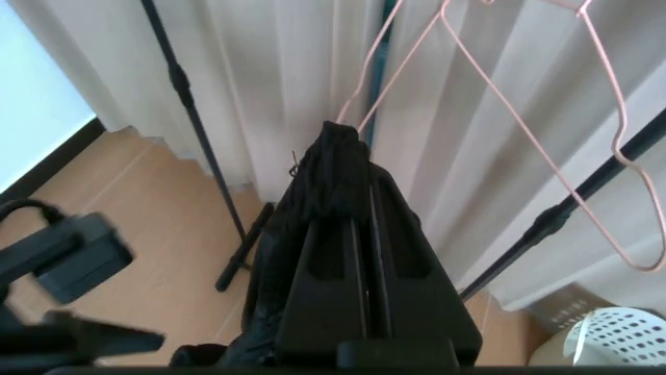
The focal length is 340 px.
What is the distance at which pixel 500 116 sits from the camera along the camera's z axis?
2.178 ft

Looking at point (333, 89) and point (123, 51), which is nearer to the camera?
point (333, 89)

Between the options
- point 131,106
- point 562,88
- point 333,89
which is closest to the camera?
point 562,88

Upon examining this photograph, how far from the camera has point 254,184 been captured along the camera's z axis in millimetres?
1498

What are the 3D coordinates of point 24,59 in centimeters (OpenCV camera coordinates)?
(-119.7, -49.7, 131.6)

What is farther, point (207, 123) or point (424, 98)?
point (207, 123)

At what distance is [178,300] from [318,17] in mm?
1114

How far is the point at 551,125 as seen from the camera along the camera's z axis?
0.63 meters

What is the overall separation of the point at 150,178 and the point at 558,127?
1590mm

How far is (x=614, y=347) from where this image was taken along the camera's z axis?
3.550 feet

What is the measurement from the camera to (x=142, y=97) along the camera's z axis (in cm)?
134.7

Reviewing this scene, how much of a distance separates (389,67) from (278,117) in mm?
456

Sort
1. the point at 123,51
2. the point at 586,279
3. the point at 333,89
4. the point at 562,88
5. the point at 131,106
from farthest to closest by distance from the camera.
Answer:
1. the point at 131,106
2. the point at 123,51
3. the point at 586,279
4. the point at 333,89
5. the point at 562,88

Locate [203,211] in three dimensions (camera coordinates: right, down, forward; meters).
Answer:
(-0.554, 0.111, 1.487)

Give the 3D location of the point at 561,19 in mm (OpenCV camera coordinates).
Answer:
(341, -246, 492)

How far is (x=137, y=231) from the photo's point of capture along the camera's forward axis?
142.7cm

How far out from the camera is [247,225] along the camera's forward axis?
4.743 ft

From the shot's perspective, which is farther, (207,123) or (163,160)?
(163,160)

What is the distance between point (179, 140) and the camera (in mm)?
1515

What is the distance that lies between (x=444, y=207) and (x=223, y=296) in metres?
0.88

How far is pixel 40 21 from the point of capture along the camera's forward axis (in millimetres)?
1167

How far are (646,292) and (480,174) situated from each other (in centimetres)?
52.4

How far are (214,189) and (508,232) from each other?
1211mm
